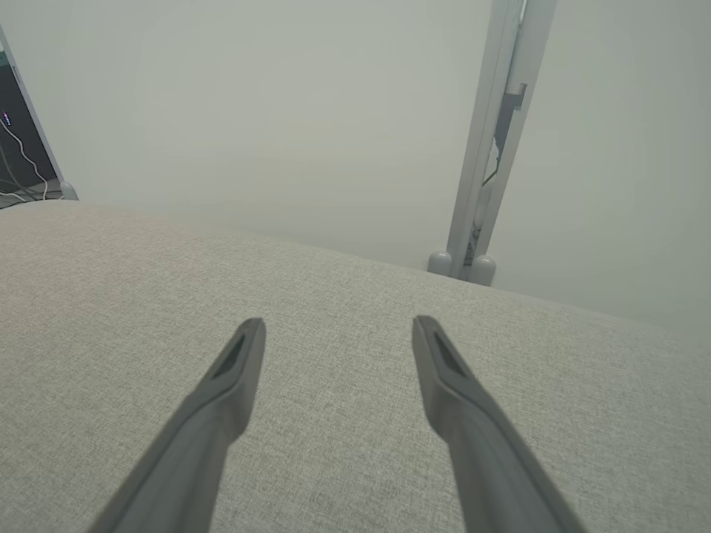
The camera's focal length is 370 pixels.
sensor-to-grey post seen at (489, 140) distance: 547 mm
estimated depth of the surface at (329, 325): 276 mm
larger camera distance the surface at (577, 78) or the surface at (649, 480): the surface at (577, 78)
